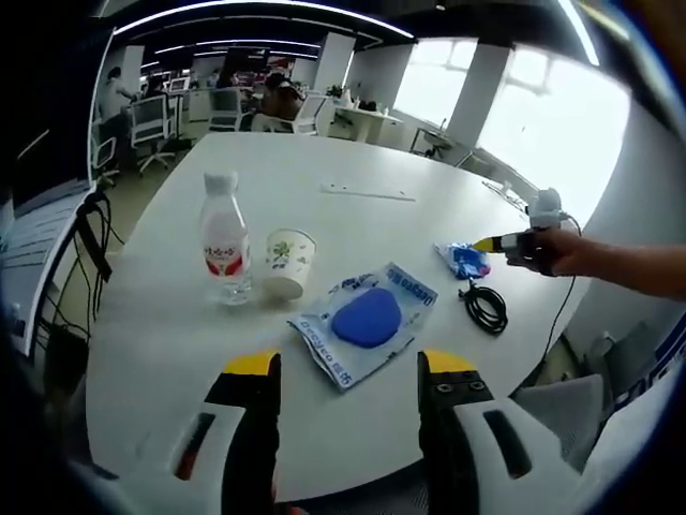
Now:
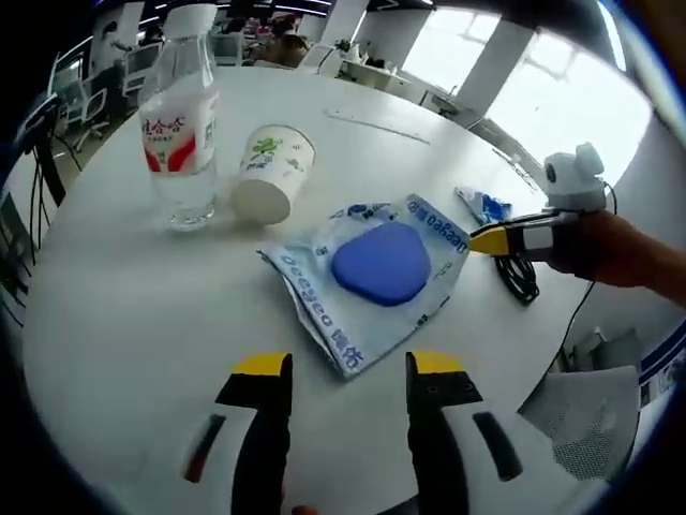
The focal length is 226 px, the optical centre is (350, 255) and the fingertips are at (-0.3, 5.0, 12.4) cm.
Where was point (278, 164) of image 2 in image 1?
[292, 264]
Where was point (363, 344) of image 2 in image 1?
[352, 371]
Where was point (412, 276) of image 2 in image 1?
[387, 326]
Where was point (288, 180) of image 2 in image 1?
[300, 273]
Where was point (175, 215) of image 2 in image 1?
[222, 293]
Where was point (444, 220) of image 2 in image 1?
[413, 282]
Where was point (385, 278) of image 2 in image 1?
[367, 329]
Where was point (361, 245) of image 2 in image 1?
[351, 309]
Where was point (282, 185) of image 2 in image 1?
[296, 277]
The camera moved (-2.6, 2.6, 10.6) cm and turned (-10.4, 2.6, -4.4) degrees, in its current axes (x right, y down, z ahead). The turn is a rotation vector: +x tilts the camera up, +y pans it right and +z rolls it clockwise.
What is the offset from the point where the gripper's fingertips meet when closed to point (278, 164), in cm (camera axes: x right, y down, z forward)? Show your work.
Match in image 1: (292, 264)
Lens distortion: too large to triangulate
Depth by eye ≈ 15.8 cm
Right of the camera ≈ -5.5 cm
Down from the camera ≈ -7.0 cm
Offset = (right, down, depth) − fingertips = (-5.5, -7.0, 15.8) − (-0.3, 5.0, 12.4) = (-5.2, -12.0, 3.4) cm
If I closed now, would that point be between the fingertips? no
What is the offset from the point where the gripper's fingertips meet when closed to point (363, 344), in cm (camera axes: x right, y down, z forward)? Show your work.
Match in image 1: (352, 371)
Lens distortion: small
With the camera's turn undone = (352, 371) rotated by (10.4, -2.6, 4.4) degrees = (335, 323)
Shift in x = 335 − 363 = -28 px
Pixels from centre = 335 − 350 = -15 px
Depth = (focal length × move right − pixels from centre × move ahead) / shift = (226 × (-2.6) − (-15) × 10.6) / (-28) = (-587.6 − (-159)) / (-28) = -428.6 / (-28) = 15.3 cm
Right of the camera ≈ 0.9 cm
Down from the camera ≈ 6.4 cm
Offset = (right, down, depth) − fingertips = (0.9, 6.4, 15.3) − (-0.3, 5.0, 12.4) = (1.2, 1.4, 2.9) cm
If I closed now, would that point be between the fingertips? no
